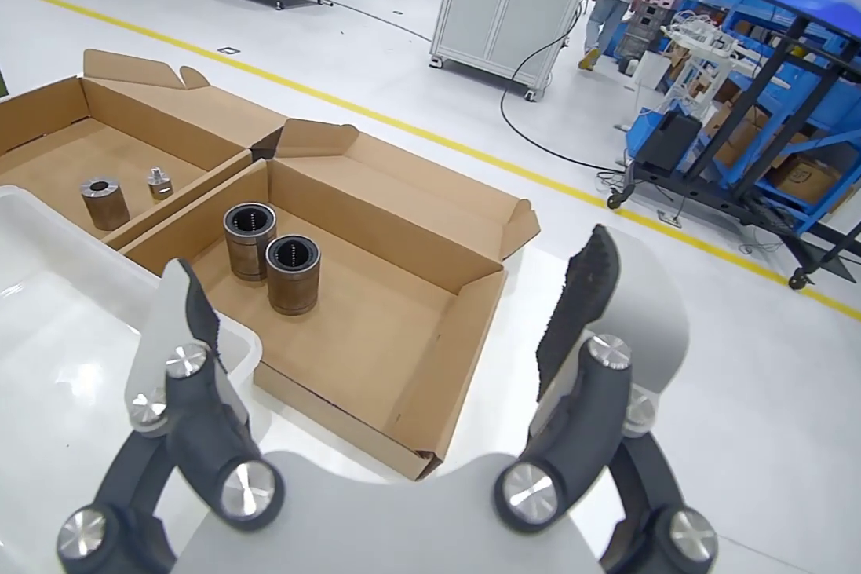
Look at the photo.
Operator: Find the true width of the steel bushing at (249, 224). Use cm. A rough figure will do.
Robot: It's about 4 cm across.
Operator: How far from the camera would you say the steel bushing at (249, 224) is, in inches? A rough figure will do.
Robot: Looks like 16 in.
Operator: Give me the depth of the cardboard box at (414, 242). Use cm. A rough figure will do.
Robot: Somewhere near 46 cm.
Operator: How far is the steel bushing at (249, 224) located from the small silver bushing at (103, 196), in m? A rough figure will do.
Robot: ~0.17 m
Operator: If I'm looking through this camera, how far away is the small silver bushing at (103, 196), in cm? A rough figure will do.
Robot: 40 cm.
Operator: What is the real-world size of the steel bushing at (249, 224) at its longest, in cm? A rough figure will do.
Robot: I make the steel bushing at (249, 224) about 9 cm.
